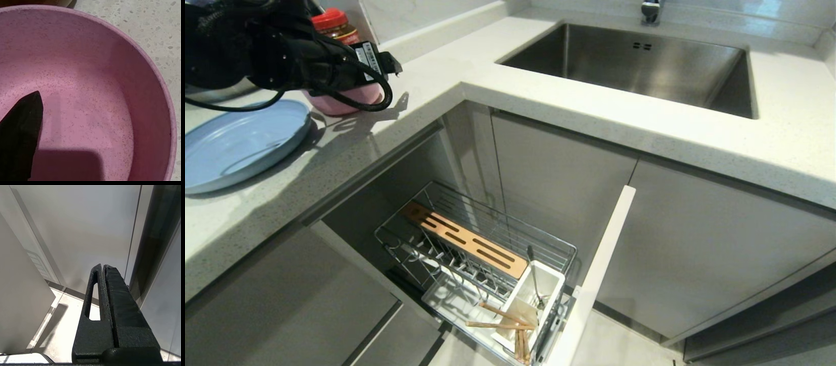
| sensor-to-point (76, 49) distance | 14.8 cm |
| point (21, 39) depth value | 14.6 cm |
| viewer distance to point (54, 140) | 15.1 cm |
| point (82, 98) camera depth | 15.7 cm |
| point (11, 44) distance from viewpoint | 14.6 cm |
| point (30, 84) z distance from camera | 16.1 cm |
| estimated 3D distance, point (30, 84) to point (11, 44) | 2.6 cm |
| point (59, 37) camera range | 14.5 cm |
